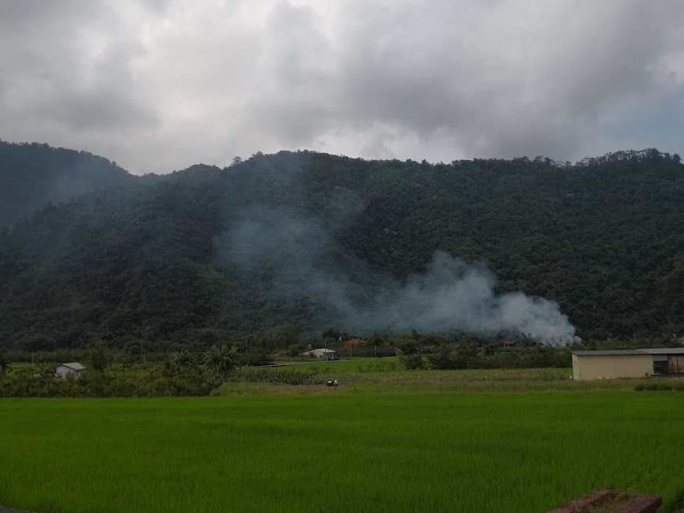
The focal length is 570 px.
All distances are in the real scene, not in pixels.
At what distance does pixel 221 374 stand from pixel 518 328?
150 ft

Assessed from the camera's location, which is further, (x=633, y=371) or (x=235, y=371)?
(x=235, y=371)

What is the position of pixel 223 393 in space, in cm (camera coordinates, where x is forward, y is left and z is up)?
(3830, 794, -919)

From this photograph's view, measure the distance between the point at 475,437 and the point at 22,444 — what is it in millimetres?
8946

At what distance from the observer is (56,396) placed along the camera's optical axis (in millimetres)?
33382

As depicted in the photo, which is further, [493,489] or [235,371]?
[235,371]

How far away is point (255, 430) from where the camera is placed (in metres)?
13.6

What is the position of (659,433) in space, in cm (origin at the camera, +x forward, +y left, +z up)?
(1205, -651, -363)

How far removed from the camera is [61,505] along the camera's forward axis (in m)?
6.43

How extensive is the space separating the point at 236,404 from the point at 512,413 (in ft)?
36.7

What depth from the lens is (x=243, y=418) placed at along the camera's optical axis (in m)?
17.0

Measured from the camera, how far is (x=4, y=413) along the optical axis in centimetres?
1921

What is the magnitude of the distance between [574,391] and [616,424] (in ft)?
54.4

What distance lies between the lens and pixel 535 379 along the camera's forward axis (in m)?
39.2

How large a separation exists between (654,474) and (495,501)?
303 cm

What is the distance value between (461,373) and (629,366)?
15.1m

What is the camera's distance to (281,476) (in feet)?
25.9

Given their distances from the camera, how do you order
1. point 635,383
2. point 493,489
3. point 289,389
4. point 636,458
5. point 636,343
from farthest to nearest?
1. point 636,343
2. point 289,389
3. point 635,383
4. point 636,458
5. point 493,489

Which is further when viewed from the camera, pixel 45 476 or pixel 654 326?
pixel 654 326

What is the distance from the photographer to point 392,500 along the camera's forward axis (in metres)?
6.48

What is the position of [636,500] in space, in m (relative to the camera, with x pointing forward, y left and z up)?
(5.71, -2.85, -2.37)

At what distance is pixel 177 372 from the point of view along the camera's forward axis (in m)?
37.6

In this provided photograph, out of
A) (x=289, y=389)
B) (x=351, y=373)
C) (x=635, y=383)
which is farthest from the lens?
(x=351, y=373)
